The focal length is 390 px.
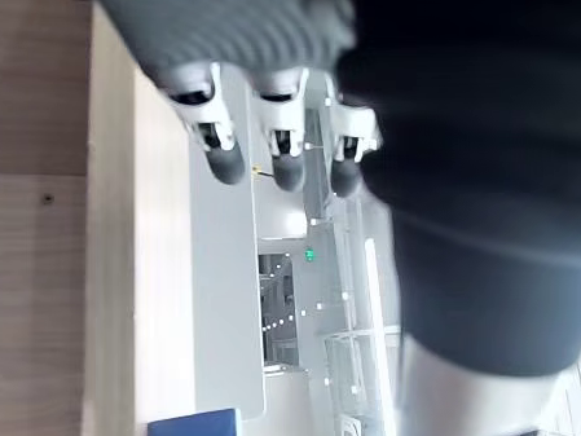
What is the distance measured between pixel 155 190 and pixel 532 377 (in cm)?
11.3

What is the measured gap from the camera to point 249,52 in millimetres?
90

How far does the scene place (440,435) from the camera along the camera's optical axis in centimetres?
6.4

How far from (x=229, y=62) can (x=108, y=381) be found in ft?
0.33

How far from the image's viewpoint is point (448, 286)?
0.194ft

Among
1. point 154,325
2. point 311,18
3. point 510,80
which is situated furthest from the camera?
point 154,325

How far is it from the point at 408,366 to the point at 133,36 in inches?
3.48

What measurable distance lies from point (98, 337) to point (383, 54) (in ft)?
0.39

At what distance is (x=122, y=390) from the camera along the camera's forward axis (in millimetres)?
123

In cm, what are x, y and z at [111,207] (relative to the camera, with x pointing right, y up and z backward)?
(-4.8, 0.2, -11.7)

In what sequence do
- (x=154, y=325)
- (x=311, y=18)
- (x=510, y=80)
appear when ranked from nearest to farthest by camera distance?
(x=510, y=80)
(x=311, y=18)
(x=154, y=325)

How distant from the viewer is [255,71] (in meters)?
0.10

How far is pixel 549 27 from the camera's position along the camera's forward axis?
43 mm

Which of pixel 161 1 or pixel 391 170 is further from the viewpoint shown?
pixel 161 1

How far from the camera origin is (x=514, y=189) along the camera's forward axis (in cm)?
4.7

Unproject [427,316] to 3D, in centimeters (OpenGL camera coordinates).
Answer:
(2.3, -1.6, -6.2)

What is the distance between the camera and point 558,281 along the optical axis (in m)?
0.05

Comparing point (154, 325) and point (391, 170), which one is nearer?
point (391, 170)

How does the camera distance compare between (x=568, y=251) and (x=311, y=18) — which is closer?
(x=568, y=251)

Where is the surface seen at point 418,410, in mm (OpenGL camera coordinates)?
(23, -35, -67)

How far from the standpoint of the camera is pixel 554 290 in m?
0.05

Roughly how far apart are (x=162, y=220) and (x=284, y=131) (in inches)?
2.18

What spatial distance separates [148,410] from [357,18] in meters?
0.13
